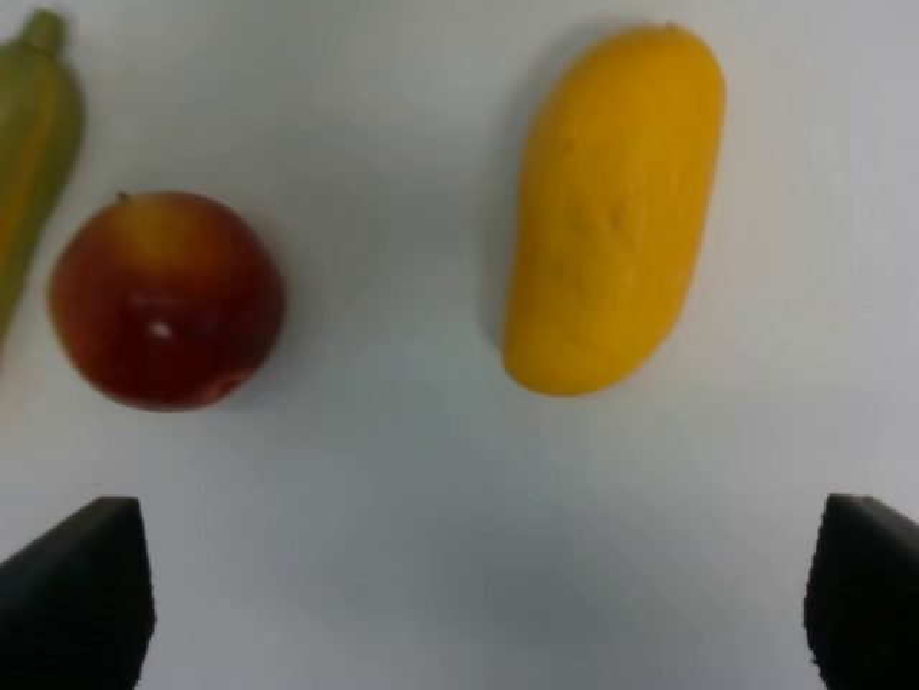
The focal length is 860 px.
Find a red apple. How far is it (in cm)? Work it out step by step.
Pixel: (168, 299)
Opposite edges: (78, 369), (253, 234)
Size in pixels = sqrt((253 - 78)^2 + (369 - 234)^2) = 221 px
Real size: about 7.0 cm
Depth = focal length * real size / size in pixels = 860 * 7.0 / 221 = 27.2 cm
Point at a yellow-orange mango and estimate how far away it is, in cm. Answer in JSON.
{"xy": [613, 209], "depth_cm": 25.5}
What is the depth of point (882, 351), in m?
0.281
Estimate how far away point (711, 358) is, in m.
0.301
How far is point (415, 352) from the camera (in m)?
0.337
